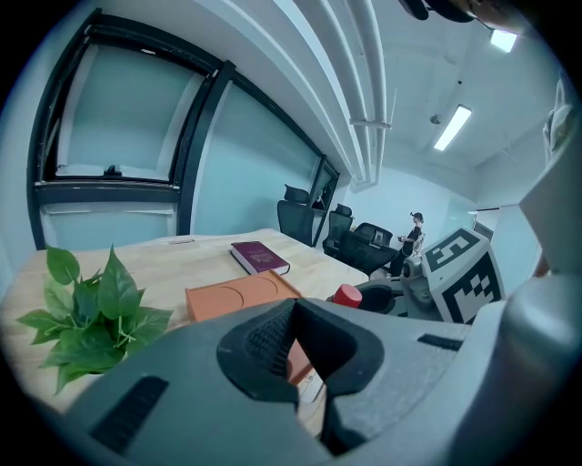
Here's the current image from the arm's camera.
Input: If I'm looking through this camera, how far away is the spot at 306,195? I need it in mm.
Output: 1445 mm.
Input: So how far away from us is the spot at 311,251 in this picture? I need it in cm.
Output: 88.7 cm.
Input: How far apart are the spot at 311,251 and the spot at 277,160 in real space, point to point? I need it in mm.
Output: 1005 mm.
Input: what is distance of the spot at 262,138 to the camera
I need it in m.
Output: 1.057 m.
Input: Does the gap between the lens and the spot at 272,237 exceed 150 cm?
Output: No.
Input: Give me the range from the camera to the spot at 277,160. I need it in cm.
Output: 131.7 cm.
